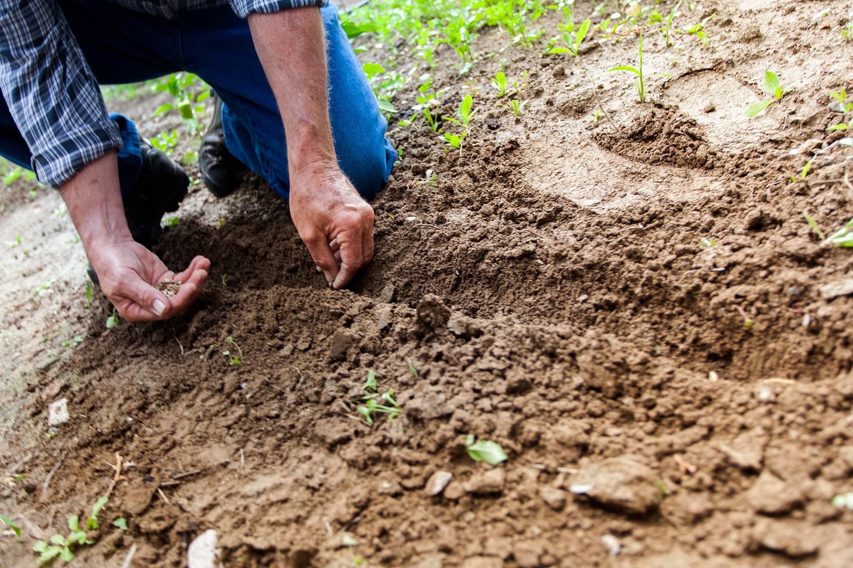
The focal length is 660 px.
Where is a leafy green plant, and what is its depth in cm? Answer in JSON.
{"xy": [71, 539], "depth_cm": 60.6}
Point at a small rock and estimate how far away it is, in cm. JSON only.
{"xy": [619, 483], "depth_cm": 50.0}
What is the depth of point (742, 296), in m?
0.592
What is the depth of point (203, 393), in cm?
69.6
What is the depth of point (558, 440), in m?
0.543
